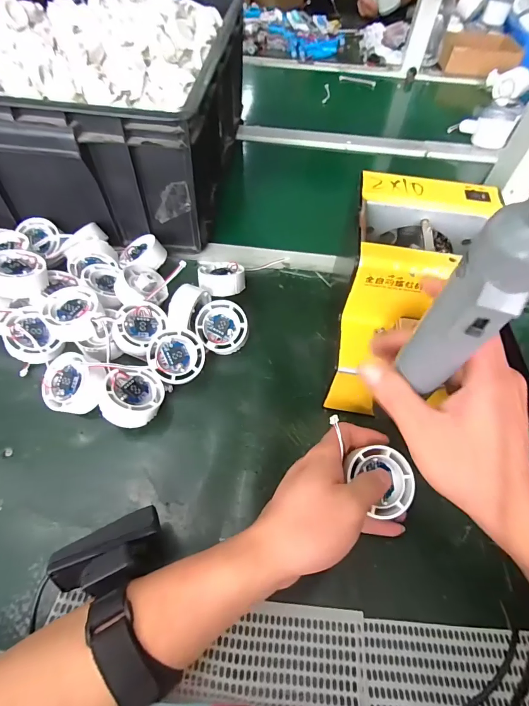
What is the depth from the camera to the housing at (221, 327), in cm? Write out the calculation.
Edges: (222, 300), (222, 355)
Actual size across the line of sight ≈ 5.9 cm
Apparent size = 355 − 300 = 55 px
Focal length ≈ 360 px
Depth = focal length × actual size ÷ apparent size = 360 × 5.9 ÷ 55 = 38.6 cm
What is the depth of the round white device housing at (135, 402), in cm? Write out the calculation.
Edges: (98, 397), (164, 397)
Actual size across the line of sight ≈ 6.2 cm
Apparent size = 164 − 98 = 66 px
Depth = focal length × actual size ÷ apparent size = 360 × 6.2 ÷ 66 = 33.8 cm
